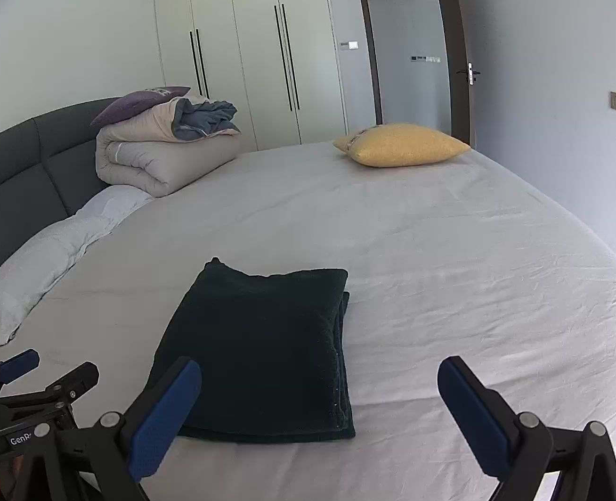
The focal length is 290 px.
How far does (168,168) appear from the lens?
1.17 metres

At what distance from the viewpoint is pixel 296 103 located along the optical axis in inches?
93.49

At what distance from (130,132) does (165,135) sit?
0.711ft

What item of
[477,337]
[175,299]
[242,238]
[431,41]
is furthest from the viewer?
[431,41]

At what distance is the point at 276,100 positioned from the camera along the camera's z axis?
7.758ft

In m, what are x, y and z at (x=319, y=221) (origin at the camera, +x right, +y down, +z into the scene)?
(0.026, -0.066, 0.655)

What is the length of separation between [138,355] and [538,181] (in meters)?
2.52

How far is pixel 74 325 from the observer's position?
17.96 inches

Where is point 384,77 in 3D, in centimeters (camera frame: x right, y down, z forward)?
(91.0, -216.0, 304.9)

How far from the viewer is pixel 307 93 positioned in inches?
91.50

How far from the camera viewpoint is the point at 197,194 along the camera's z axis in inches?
42.72

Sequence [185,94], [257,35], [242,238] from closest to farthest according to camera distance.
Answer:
[242,238]
[185,94]
[257,35]

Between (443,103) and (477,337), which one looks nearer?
(477,337)

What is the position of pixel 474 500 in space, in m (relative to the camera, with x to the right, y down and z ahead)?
(0.137, 0.204, 0.142)

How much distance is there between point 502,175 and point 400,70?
316.4cm

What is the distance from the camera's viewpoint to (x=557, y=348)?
0.25 meters

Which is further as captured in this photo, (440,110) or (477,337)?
(440,110)

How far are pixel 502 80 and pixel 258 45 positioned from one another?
213.2 cm

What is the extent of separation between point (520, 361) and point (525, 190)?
638 mm

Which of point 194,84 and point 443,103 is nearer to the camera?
point 194,84

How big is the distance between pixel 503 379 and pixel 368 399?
0.15 meters

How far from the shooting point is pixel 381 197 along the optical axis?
73.2 centimetres

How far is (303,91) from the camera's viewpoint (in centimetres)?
231.8
